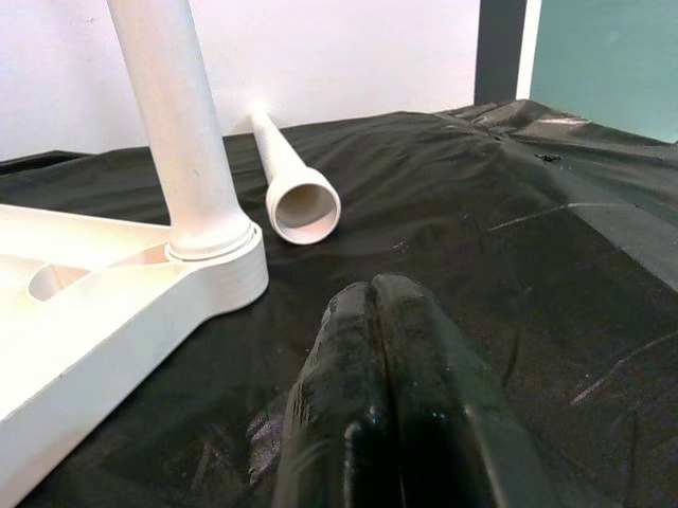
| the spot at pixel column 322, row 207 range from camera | 294 millimeters |
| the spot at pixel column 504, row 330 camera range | 210 millimeters |
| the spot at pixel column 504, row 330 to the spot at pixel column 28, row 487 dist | 205 millimeters |
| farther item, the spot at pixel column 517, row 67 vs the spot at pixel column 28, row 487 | the spot at pixel column 517, row 67 |
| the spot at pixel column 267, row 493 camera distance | 150 millimeters |
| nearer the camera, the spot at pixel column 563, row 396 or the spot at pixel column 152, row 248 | the spot at pixel column 563, row 396 |
